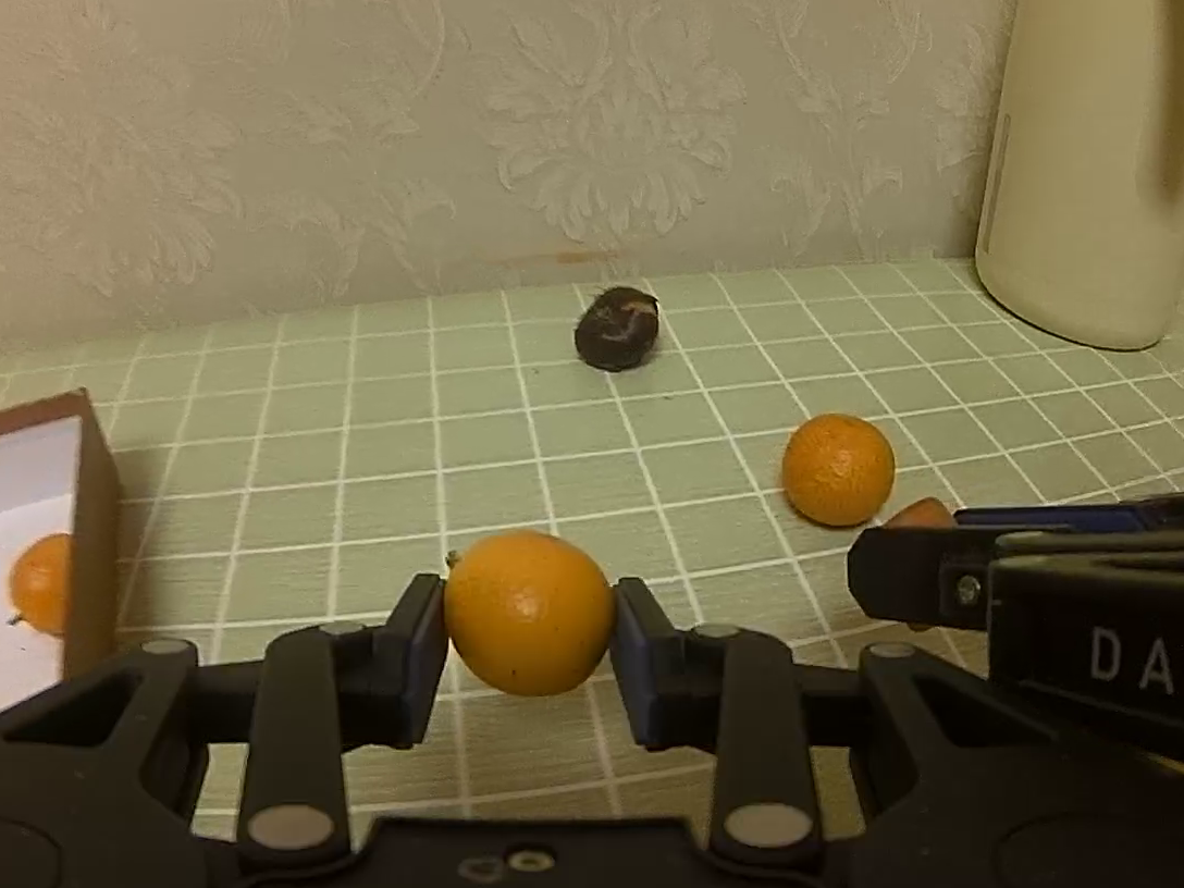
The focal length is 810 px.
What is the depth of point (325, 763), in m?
0.071
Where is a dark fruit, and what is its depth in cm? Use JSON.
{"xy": [616, 329], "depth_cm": 34.8}
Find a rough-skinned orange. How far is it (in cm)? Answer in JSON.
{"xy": [837, 468], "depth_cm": 25.3}
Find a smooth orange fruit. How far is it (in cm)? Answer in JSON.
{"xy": [528, 609], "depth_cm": 13.6}
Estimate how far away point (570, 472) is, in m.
0.300
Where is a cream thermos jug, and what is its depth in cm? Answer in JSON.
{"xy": [1108, 99], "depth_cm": 29.8}
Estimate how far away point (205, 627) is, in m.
0.239
